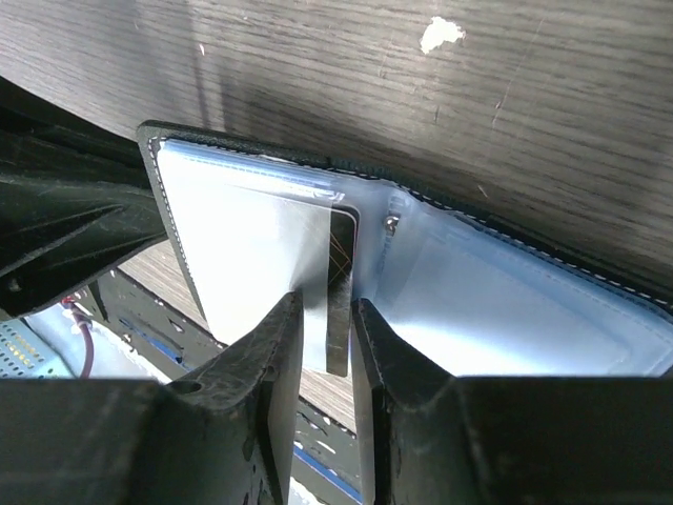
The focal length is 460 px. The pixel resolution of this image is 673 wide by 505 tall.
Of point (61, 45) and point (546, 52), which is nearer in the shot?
point (546, 52)

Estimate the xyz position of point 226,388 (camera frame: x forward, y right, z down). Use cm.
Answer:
(7.2, -1.8, 2.2)

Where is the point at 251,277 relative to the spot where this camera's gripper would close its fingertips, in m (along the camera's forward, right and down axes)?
(0.003, -0.025, -0.009)

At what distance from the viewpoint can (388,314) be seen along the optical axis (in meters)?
0.141

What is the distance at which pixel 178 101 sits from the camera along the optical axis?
0.169 metres

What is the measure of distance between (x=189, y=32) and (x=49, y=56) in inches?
4.44

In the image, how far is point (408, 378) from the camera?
0.264 feet

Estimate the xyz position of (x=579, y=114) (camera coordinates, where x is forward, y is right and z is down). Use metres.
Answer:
(0.091, 0.049, -0.028)

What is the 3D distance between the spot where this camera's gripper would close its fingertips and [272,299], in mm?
20

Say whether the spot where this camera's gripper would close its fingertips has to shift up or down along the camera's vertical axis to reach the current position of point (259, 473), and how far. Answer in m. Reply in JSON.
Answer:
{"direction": "down", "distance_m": 0.018}

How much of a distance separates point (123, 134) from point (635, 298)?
208mm

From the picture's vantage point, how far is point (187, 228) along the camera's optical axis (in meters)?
0.147

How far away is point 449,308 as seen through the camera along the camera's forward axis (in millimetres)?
126

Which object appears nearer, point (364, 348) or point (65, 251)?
point (364, 348)

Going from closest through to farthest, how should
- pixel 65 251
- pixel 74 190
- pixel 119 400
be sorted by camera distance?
1. pixel 119 400
2. pixel 74 190
3. pixel 65 251

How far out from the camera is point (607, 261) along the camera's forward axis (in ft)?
0.338

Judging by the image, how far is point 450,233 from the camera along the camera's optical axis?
0.115 metres

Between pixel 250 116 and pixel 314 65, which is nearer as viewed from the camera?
pixel 314 65

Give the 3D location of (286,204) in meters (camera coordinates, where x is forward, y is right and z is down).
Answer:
(0.126, -0.014, -0.013)

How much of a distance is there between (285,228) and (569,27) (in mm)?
83

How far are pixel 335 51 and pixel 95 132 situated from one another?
8.7 cm

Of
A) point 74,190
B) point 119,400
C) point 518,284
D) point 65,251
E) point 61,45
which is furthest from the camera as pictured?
point 61,45

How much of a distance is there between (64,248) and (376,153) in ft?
0.371

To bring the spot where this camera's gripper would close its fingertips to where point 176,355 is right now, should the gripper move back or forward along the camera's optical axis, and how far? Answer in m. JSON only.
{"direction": "forward", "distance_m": 0.190}

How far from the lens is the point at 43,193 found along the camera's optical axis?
135 mm

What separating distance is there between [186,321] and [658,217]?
10.33 inches

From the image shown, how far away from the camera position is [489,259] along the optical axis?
11.2cm
